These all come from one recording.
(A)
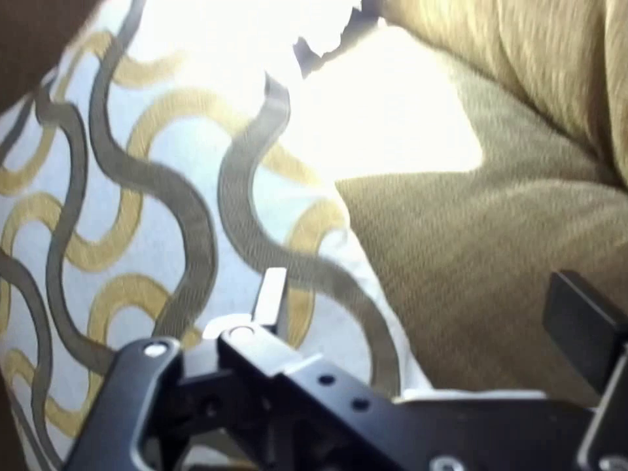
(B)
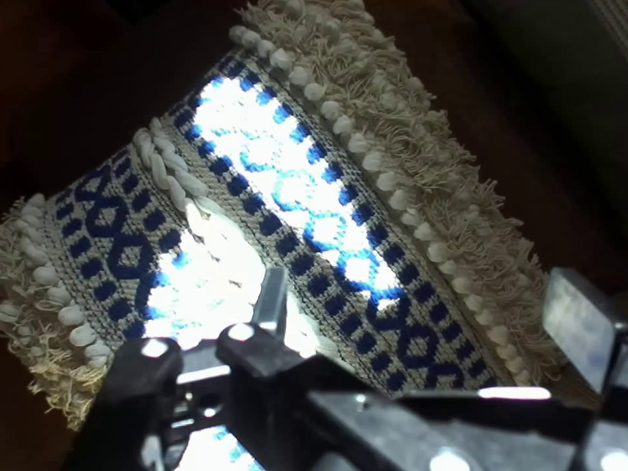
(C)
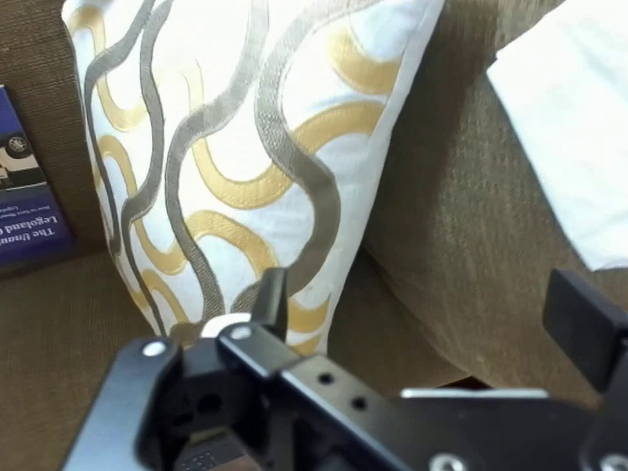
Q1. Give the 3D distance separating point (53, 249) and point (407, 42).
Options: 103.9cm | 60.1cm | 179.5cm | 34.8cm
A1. 60.1cm

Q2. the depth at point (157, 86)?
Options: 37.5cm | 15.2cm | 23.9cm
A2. 37.5cm

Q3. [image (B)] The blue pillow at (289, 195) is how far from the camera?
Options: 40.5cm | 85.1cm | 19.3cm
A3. 40.5cm

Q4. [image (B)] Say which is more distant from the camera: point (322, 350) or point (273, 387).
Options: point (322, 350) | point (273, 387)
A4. point (322, 350)

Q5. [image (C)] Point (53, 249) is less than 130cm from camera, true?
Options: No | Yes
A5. Yes

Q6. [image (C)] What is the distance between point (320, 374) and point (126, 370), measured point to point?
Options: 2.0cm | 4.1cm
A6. 4.1cm

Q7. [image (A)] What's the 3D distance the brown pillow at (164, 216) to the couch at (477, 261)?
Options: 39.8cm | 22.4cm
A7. 22.4cm

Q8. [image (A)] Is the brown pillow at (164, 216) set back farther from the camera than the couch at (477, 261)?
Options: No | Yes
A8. No

